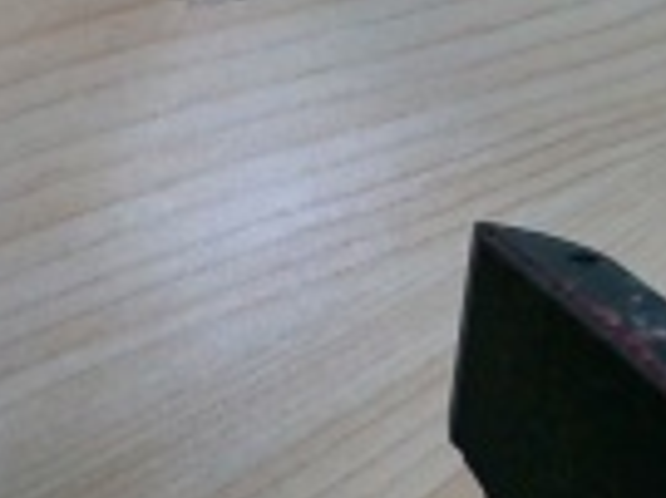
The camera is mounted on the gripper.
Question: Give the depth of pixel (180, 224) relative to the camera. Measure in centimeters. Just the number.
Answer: 17.7

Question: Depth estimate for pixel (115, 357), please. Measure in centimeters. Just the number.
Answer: 15.9

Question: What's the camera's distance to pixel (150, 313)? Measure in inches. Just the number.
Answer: 6.5

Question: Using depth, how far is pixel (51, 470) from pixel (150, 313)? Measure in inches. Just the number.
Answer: 1.2

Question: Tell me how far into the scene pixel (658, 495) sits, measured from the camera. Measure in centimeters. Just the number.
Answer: 8.1

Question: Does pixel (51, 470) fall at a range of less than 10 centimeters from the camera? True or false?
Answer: false

